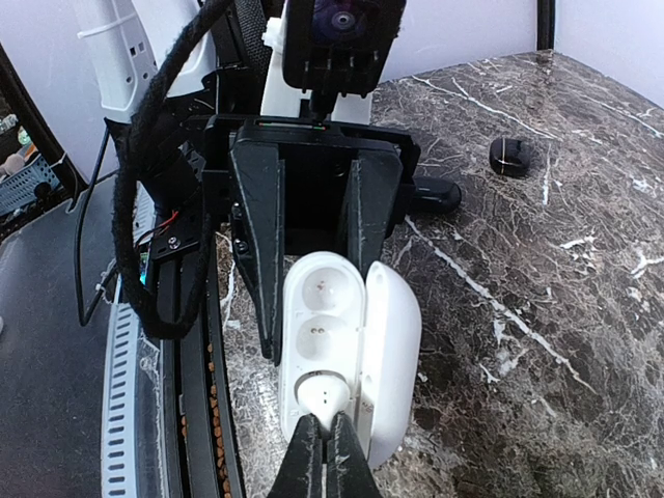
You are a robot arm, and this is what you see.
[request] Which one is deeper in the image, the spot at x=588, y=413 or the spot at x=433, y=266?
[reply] spot at x=433, y=266
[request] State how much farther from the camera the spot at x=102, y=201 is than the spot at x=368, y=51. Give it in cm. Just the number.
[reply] 40.0
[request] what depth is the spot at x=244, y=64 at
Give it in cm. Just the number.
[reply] 20.1
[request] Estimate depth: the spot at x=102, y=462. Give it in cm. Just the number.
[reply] 21.6
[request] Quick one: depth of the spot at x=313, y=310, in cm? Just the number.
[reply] 10.3
